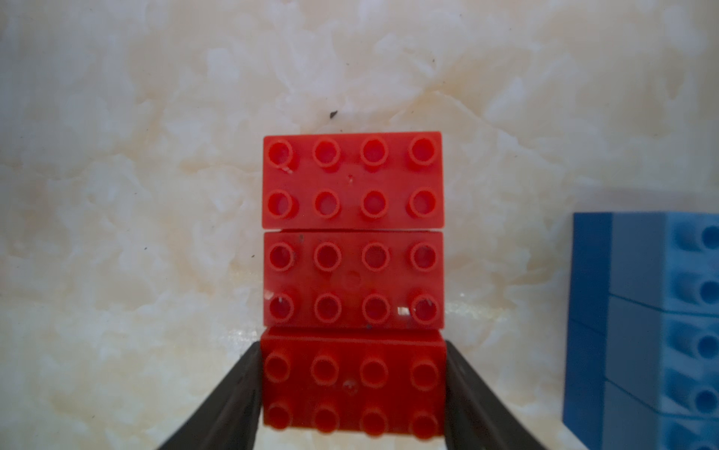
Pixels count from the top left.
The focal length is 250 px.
- Compute the depth of the lego at pixel 352,179 in camera coordinates. Use centimeters. Format: JSON
- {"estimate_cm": 8.5}
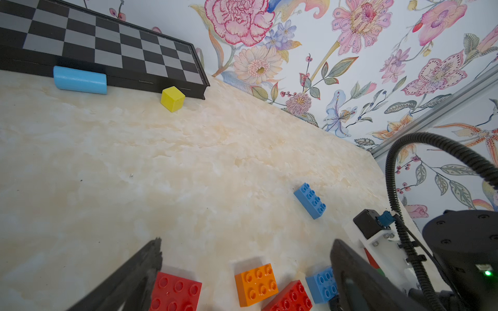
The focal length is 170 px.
- Compute the depth of the red studded plastic brick at pixel 174,292 in camera coordinates. Use centimeters. Format: JSON
- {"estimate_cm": 17.5}
